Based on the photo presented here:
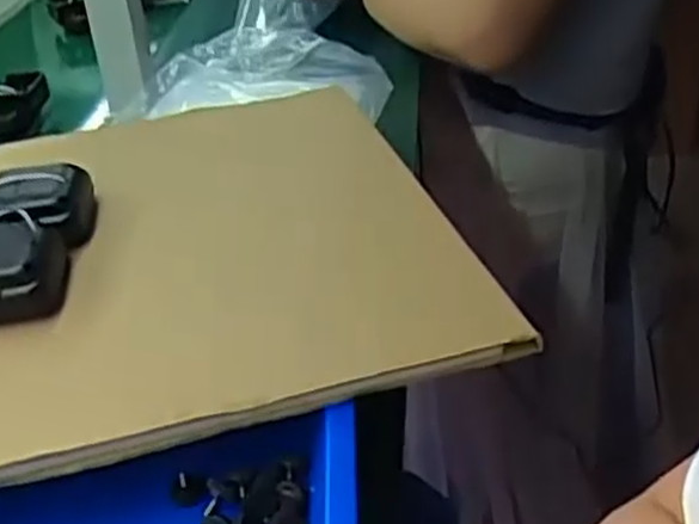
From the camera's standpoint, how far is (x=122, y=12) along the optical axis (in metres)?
0.839

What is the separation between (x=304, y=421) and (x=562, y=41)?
0.630 metres

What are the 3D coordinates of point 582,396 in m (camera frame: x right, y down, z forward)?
(0.316, 0.184, 1.229)

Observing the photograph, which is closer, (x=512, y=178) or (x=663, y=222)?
(x=512, y=178)

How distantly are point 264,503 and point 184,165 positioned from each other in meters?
0.414

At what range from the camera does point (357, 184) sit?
2.852 feet

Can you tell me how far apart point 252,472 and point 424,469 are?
2.626 feet

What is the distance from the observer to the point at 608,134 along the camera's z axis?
1.020 metres

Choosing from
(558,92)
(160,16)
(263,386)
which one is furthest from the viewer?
(160,16)

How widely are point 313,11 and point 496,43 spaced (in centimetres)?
20.4

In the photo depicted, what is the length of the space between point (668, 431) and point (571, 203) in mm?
525

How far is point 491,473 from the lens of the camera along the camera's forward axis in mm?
1223

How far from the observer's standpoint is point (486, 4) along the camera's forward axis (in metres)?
0.875

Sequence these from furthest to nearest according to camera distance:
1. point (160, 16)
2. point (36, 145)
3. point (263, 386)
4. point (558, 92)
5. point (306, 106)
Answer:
point (160, 16) > point (263, 386) > point (558, 92) > point (306, 106) > point (36, 145)

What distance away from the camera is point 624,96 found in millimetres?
1032

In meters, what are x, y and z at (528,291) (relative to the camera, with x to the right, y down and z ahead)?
(0.216, 0.036, 1.092)

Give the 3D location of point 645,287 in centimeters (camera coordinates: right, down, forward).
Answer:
(39.8, 3.4, 122.4)

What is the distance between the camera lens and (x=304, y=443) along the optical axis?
42.5 centimetres

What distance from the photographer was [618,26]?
3.141 ft

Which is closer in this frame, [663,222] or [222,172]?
[222,172]

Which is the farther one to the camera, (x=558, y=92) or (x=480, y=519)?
(x=480, y=519)

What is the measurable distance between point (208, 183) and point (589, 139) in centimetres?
45.5

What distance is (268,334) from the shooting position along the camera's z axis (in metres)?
1.023
